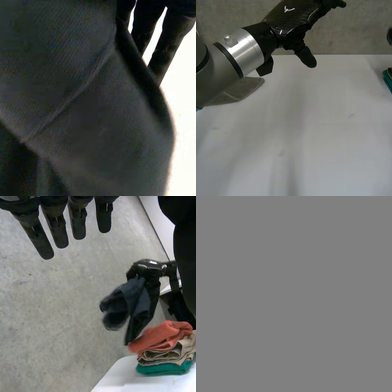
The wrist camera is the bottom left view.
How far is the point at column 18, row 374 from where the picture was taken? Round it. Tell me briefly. Roughly 56 centimeters from the viewpoint.
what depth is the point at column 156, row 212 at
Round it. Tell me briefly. Approximately 223 centimeters.
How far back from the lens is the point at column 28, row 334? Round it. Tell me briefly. Approximately 64 centimeters.
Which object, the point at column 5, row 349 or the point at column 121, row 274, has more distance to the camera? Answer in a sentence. The farther one is the point at column 121, row 274.
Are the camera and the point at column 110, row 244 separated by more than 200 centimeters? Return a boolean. False
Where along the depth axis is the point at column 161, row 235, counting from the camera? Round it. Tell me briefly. Around 225 centimeters.
